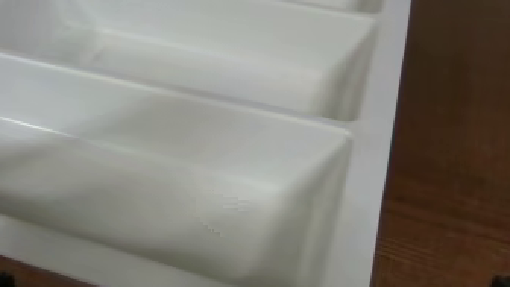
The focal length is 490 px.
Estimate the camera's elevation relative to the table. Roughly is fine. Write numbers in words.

Nine inches

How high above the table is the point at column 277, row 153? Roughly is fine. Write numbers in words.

One inch

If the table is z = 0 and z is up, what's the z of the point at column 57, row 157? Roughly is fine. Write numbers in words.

Zero inches

